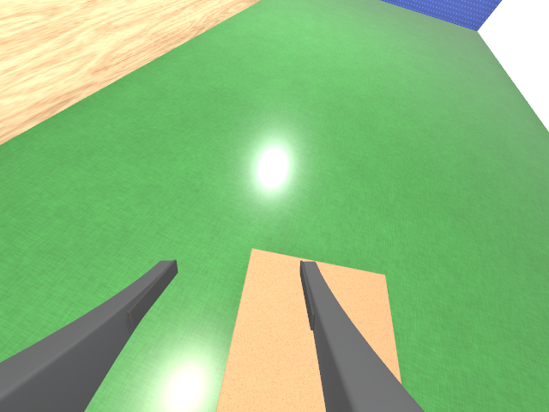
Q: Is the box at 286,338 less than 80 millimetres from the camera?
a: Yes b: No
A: b
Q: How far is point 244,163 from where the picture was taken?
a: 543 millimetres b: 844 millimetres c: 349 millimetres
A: c
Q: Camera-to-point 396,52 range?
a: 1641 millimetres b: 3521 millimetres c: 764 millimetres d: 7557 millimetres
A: c
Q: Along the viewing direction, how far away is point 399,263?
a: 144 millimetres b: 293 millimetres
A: b
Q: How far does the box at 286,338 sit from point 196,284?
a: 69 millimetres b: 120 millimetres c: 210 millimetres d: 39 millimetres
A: b
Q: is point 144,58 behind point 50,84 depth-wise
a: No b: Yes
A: b
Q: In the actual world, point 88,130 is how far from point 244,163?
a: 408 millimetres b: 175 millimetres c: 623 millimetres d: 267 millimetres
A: d
